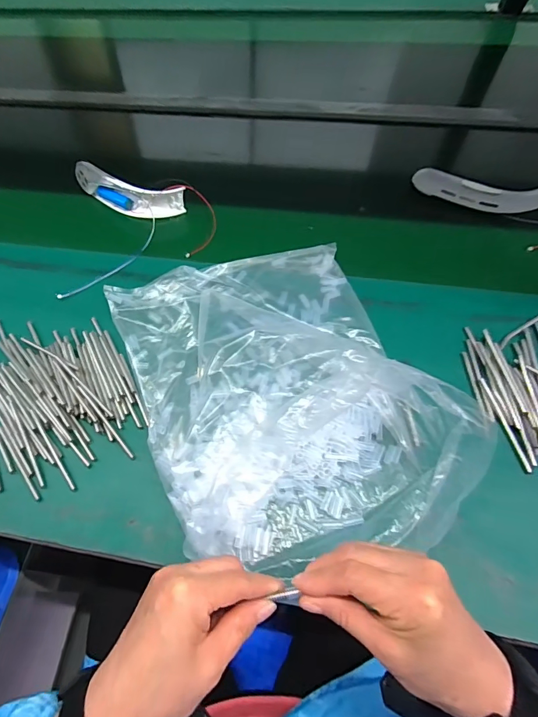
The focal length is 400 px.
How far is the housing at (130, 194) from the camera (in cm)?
64.7
